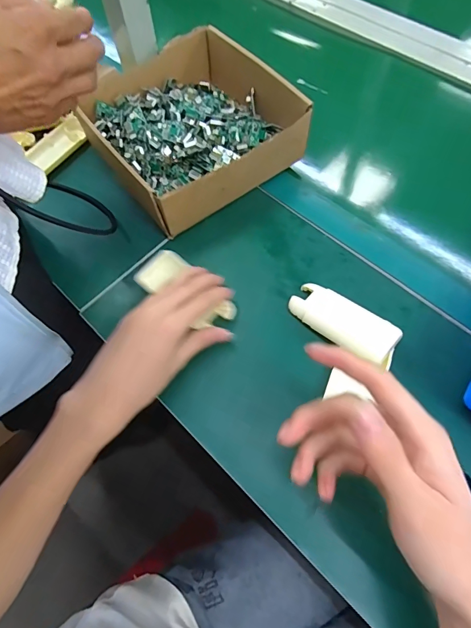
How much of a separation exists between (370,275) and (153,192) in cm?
23.3

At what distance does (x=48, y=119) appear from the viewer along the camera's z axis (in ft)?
0.947

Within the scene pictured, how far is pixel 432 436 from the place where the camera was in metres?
0.209

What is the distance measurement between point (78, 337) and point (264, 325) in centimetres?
22.5

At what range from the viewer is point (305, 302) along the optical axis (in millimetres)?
376

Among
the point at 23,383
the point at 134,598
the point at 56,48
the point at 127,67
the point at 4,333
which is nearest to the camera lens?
the point at 56,48

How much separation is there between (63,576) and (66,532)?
9.6 cm

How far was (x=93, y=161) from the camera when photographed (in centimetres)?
50.3

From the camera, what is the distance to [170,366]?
334 millimetres

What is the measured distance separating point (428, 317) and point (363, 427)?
0.746ft

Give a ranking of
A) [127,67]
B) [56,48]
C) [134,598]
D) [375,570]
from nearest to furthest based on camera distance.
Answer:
[56,48] → [375,570] → [134,598] → [127,67]

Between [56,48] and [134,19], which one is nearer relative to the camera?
[56,48]

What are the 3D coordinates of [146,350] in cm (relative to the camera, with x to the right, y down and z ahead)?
(-7.3, 3.0, 31.7)

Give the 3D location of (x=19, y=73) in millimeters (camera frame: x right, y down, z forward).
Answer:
(-138, -153, 247)

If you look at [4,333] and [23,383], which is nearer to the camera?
[4,333]

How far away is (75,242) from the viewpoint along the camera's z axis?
18.22 inches

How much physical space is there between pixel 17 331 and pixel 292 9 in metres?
0.693

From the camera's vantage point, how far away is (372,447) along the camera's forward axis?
196 mm

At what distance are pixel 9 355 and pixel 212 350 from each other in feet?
0.619

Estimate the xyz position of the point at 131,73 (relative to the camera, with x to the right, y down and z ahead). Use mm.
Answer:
(-129, -297, 479)

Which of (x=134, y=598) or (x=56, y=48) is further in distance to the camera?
(x=134, y=598)

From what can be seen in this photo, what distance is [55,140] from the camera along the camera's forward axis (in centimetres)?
51.2

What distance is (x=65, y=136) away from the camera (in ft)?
1.688
